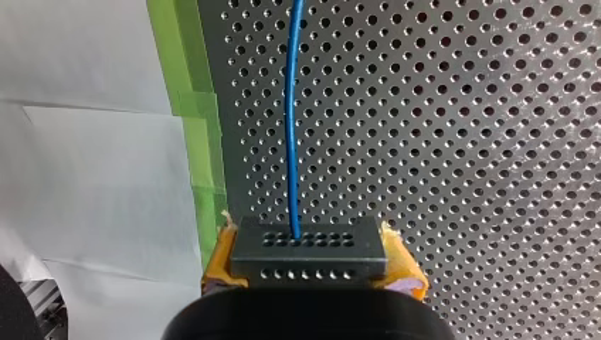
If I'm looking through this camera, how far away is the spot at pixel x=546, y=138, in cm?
The depth is 37.5 cm.

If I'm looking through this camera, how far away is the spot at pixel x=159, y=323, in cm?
The depth is 61.0 cm.

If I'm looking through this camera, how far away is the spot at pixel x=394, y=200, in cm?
The depth is 43.4 cm.

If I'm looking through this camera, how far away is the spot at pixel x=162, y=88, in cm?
The depth is 43.0 cm.

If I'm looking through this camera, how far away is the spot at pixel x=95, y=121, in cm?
The depth is 46.8 cm.

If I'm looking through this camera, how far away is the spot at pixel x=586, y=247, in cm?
The depth is 41.4 cm.

